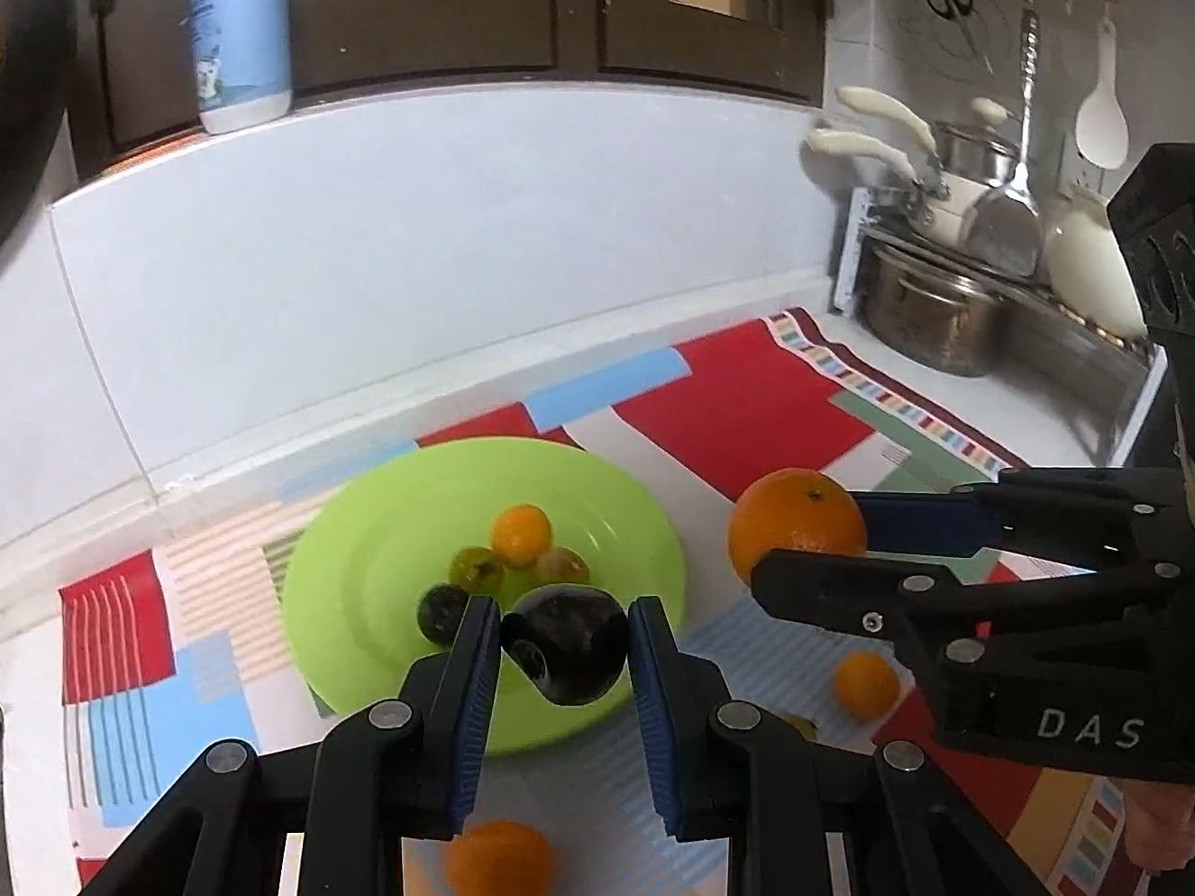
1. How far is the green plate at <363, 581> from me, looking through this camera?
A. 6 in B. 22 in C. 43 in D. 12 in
D. 12 in
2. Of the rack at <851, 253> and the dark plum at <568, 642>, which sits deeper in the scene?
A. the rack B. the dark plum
A. the rack
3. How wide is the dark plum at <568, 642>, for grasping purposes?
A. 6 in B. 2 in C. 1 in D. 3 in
C. 1 in
